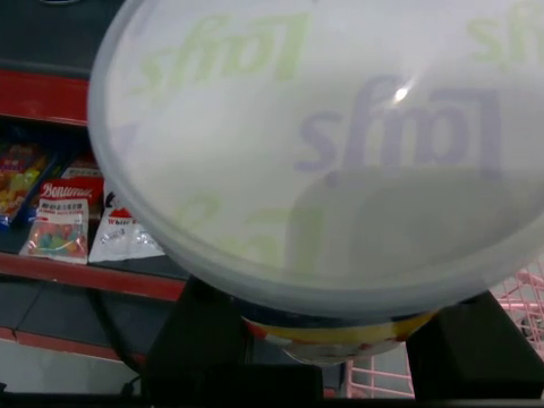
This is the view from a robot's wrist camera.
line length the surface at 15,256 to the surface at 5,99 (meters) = 0.464
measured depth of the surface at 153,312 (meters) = 1.047
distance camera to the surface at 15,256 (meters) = 0.707
